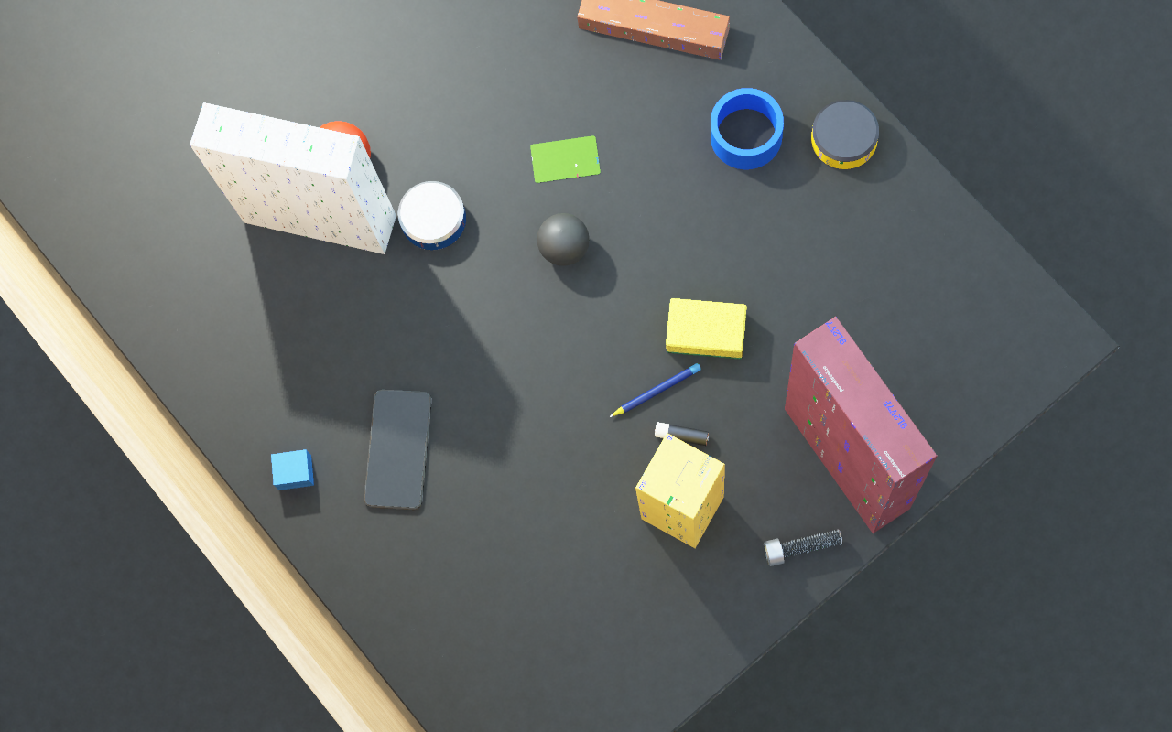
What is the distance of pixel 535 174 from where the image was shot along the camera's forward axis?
2.50 meters

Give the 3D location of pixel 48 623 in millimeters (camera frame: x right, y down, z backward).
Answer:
(-917, 440, -3274)

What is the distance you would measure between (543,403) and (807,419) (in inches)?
13.39

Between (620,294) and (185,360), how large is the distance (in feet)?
1.85

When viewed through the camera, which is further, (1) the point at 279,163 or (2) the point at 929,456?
(1) the point at 279,163

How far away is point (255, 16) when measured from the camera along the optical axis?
2.58 meters

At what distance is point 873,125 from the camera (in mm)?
2449

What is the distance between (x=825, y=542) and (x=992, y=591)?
3.145 feet

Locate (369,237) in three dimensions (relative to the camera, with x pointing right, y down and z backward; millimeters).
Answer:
(-274, -163, -2424)

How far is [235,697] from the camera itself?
322.0 cm

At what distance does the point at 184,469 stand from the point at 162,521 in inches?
47.45

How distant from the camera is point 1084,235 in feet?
10.96

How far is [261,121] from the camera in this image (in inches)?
88.43

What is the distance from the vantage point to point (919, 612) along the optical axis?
3.19 meters

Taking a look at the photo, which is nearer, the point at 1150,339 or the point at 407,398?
the point at 407,398

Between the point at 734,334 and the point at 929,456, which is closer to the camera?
the point at 929,456

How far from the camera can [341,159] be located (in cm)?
222.7
